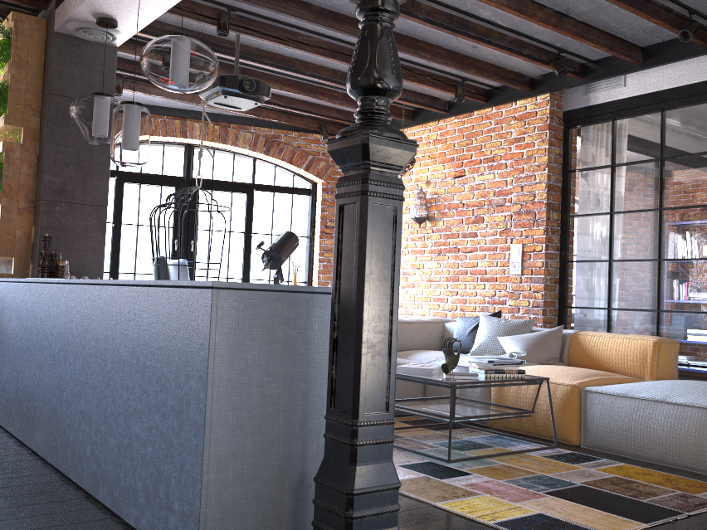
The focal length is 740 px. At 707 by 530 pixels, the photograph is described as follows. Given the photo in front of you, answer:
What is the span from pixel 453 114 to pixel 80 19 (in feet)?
11.5

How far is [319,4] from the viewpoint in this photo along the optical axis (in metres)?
4.84

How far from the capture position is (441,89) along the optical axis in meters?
6.20

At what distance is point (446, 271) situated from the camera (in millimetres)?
6890

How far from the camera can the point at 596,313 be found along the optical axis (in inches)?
226

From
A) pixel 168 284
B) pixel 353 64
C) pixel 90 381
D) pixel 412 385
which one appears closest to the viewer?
pixel 353 64

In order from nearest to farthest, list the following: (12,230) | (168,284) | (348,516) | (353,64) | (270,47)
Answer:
(348,516), (353,64), (168,284), (12,230), (270,47)

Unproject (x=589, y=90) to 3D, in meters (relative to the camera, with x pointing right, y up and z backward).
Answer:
(1.92, 1.41, -5.89)

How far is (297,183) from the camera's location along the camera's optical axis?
46.1 m

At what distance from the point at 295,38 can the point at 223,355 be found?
374cm

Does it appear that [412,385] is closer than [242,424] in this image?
No

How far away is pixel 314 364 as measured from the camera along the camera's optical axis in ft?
7.60

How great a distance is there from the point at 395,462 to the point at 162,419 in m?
1.59

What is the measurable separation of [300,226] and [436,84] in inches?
1575

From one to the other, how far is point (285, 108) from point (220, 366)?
5.29 metres

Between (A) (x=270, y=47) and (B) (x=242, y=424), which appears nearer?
(B) (x=242, y=424)

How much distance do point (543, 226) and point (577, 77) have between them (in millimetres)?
1208

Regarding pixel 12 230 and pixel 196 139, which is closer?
pixel 12 230

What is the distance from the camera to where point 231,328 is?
84.8 inches

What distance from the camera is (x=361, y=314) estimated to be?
202 cm

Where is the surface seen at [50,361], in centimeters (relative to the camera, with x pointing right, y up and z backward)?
(-140, -44, -346)

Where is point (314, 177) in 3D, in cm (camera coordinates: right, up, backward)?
(-44, 98, -832)

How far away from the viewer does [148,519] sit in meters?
2.39
